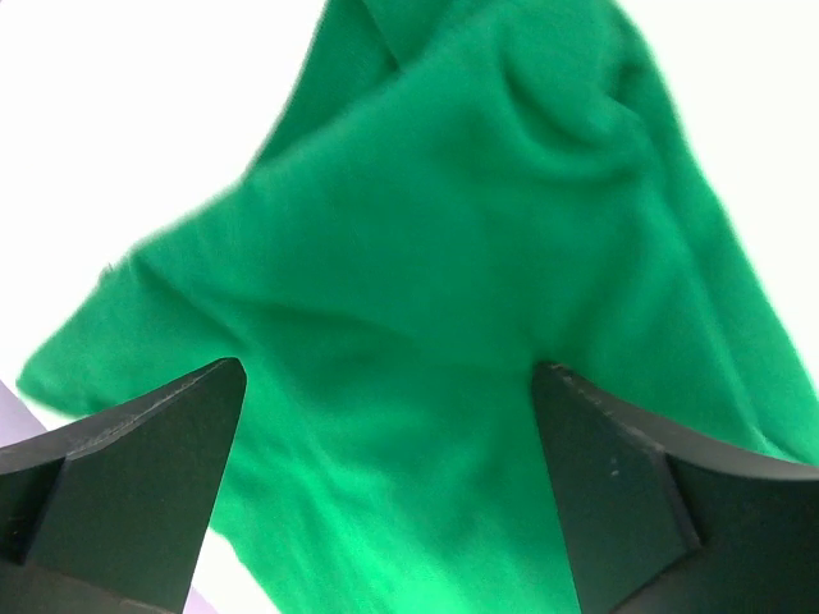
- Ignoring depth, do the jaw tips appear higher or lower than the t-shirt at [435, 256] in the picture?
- Lower.
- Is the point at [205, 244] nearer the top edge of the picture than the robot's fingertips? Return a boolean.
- True.
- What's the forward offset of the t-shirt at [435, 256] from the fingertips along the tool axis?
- 1.3 centimeters.
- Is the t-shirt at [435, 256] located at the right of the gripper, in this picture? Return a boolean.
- True
